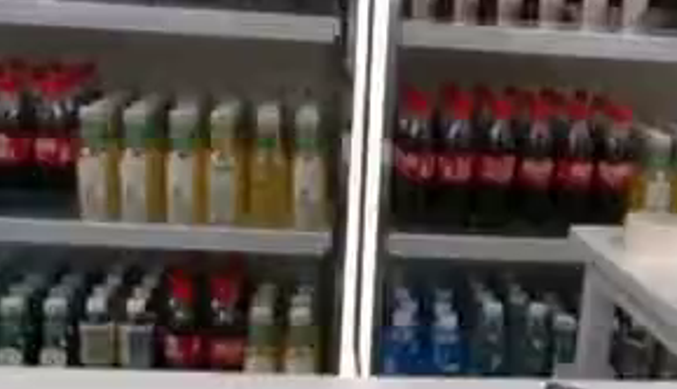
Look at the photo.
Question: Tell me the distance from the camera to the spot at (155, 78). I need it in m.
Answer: 1.64 metres

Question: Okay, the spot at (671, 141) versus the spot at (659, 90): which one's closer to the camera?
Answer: The spot at (671, 141)

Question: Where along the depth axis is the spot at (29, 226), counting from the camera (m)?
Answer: 1.31 metres

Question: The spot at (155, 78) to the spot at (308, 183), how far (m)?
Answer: 0.50 metres

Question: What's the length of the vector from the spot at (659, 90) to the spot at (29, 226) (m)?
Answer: 1.28 metres

